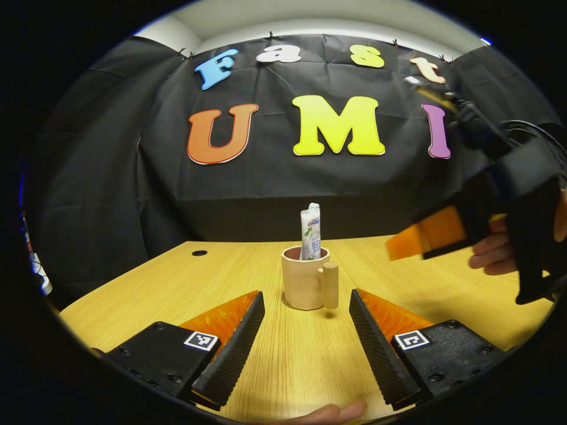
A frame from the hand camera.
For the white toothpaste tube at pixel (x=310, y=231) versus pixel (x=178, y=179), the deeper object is pixel (x=178, y=179).
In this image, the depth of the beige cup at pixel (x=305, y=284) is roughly 24.6 cm.
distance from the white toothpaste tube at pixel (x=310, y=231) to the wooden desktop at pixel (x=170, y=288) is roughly 31.1 cm
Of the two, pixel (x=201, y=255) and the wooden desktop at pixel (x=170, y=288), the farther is pixel (x=201, y=255).
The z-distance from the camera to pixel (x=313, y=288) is 24.7 cm.
